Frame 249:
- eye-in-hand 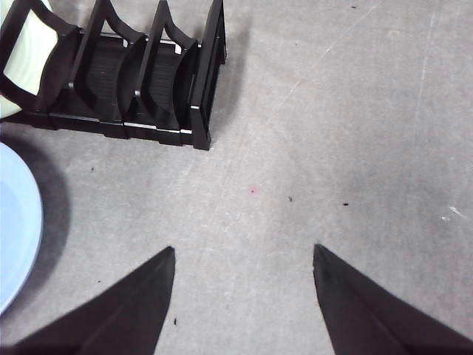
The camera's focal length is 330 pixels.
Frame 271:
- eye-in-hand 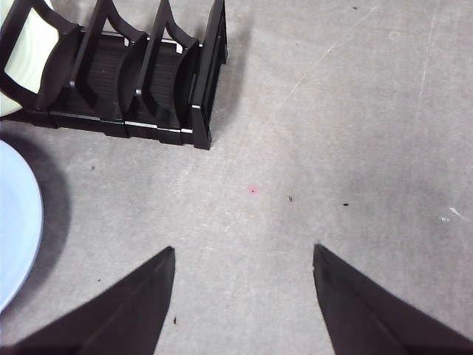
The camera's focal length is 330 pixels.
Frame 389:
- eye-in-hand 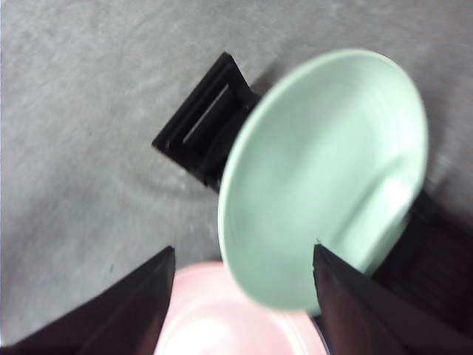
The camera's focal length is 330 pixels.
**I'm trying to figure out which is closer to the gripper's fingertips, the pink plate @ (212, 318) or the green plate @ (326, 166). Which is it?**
green plate

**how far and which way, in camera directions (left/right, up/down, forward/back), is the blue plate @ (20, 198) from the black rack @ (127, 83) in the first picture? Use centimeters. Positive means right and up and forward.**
(-9.2, -11.0, -1.8)

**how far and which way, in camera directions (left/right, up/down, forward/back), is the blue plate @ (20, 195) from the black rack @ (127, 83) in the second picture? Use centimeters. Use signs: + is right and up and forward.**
(-9.2, -10.8, -1.7)

